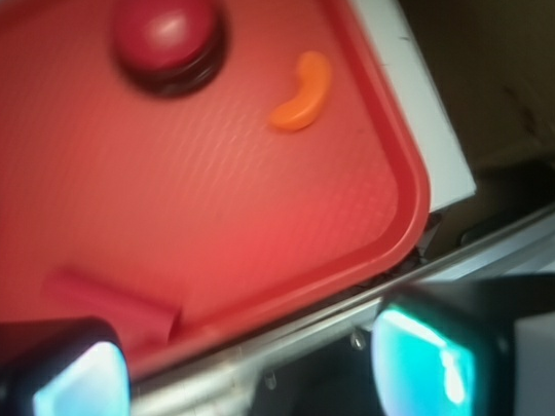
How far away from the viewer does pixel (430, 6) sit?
26.8 cm
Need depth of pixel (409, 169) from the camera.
24.2 cm
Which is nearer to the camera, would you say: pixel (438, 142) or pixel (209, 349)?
Pixel (209, 349)
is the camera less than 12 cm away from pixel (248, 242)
No
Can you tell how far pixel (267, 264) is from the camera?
24.1 cm
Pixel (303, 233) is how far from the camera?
24.4 cm
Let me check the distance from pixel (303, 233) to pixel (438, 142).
12.5 cm
